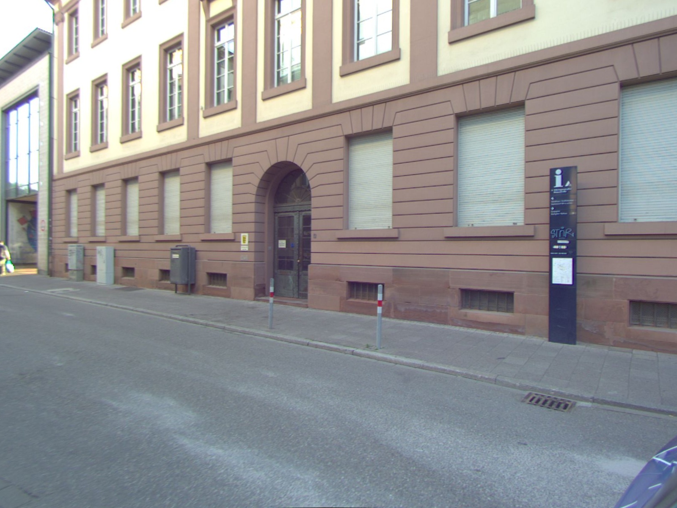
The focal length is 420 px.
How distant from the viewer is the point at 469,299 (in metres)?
8.37

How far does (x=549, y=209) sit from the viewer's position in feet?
24.2

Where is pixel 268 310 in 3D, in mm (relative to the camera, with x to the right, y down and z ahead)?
(-1668, 1307, 10024)

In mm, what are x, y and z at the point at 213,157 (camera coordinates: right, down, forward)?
(-3848, -2857, 12838)

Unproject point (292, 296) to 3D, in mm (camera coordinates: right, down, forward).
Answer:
(-1276, 1141, 11644)

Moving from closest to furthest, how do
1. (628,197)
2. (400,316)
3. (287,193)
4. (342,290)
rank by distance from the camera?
(628,197)
(400,316)
(342,290)
(287,193)

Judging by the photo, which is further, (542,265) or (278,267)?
(278,267)

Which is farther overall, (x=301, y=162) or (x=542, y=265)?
(x=301, y=162)

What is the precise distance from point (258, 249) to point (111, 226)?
855 cm

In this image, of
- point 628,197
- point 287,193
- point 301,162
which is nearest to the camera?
point 628,197

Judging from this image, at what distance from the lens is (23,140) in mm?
24178

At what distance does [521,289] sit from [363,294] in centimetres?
351

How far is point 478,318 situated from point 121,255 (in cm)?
1396

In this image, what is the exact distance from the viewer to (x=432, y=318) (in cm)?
860

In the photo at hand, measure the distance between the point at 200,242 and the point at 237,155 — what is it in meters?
3.01

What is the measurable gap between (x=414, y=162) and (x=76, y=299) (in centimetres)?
1078

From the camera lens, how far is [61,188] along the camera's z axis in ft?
64.6

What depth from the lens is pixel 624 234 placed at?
6733 millimetres

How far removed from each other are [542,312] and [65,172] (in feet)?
67.7

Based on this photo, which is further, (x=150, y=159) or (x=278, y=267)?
(x=150, y=159)

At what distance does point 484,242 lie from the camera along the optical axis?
26.4ft

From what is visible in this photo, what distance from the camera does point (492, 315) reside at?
7917 millimetres

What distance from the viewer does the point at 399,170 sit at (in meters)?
9.07
